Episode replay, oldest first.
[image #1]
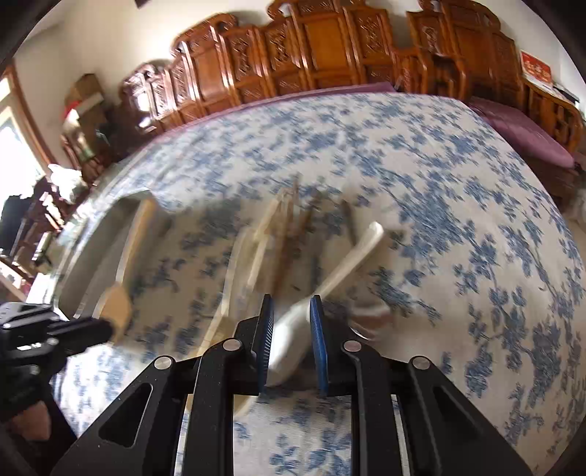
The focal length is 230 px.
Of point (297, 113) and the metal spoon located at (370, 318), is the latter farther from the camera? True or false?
false
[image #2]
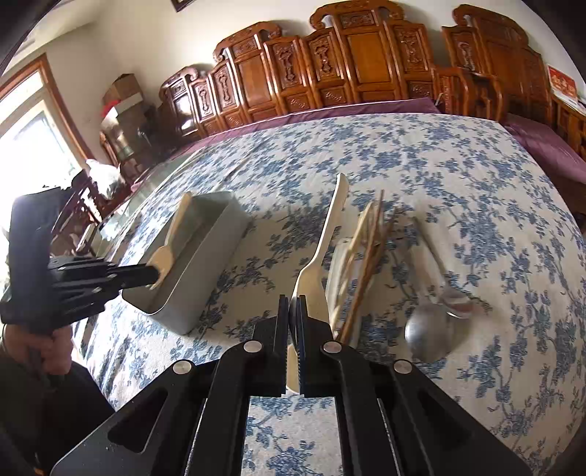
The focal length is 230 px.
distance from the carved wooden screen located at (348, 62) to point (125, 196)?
1894 mm
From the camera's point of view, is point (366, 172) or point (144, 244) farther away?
point (144, 244)
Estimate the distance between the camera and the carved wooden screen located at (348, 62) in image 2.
866 mm
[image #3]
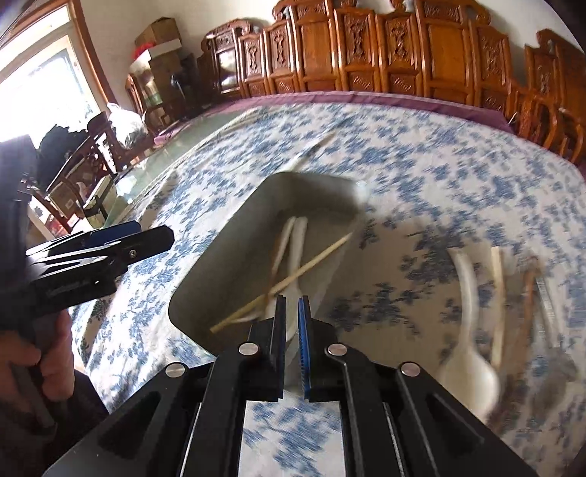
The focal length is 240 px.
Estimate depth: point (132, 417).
39 mm
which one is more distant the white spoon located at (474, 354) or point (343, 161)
point (343, 161)
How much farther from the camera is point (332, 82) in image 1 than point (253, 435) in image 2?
776 mm
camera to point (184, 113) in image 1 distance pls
1204 mm
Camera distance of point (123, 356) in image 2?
235 mm
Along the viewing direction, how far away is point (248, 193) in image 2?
404 mm
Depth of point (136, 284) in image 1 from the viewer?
226 mm
